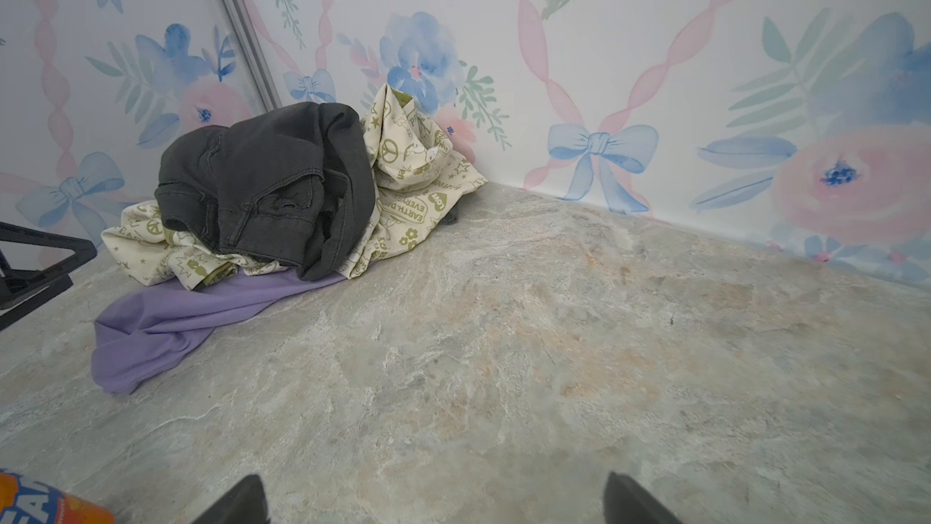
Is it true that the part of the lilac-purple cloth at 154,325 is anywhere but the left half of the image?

No

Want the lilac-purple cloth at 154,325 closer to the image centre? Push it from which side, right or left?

Left

